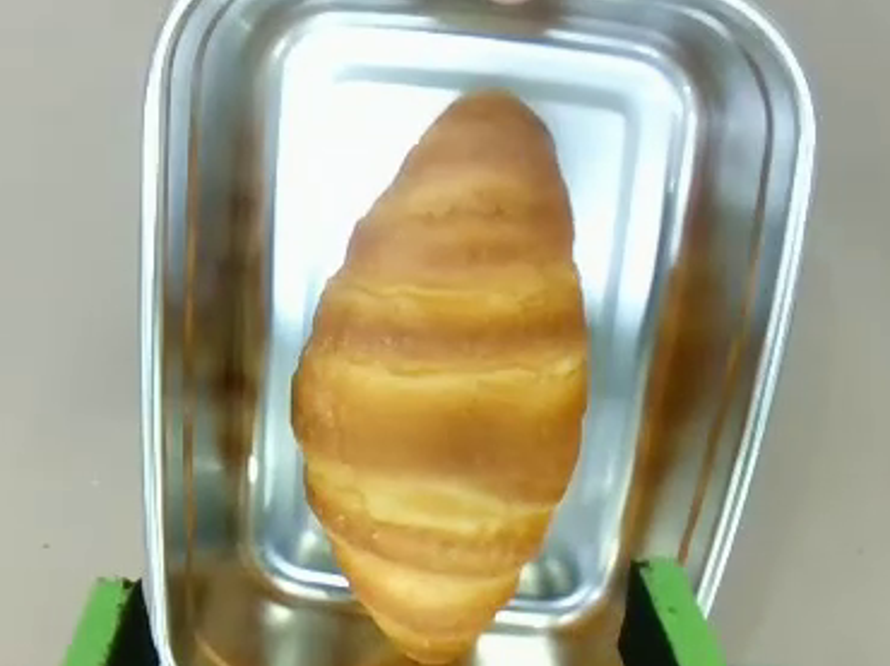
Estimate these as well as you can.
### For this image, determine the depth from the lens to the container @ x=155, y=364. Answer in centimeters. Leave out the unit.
17.5

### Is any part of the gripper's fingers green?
Yes, they have green parts.

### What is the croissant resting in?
The croissant is in a shiny metal tray.

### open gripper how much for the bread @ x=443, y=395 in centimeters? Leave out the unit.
6.4

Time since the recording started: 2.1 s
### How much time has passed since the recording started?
2.1 seconds have passed since the recording started.

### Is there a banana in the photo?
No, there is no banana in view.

